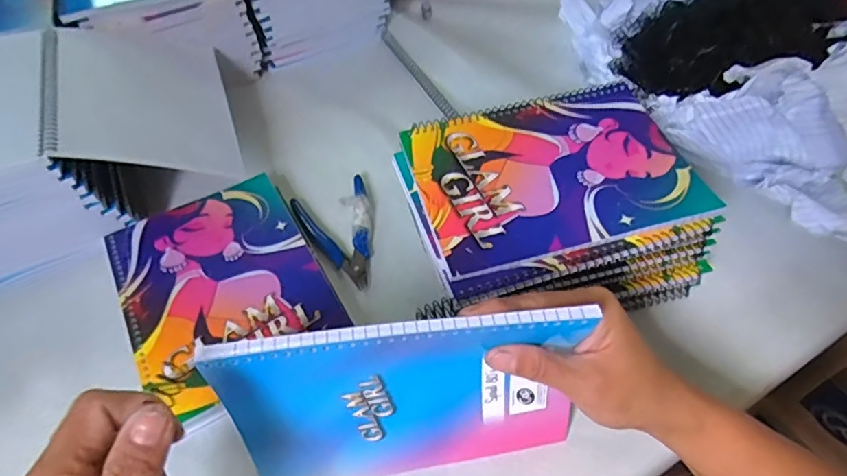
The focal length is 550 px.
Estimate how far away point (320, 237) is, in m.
0.471
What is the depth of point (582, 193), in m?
0.401
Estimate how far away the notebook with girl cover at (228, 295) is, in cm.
44.3
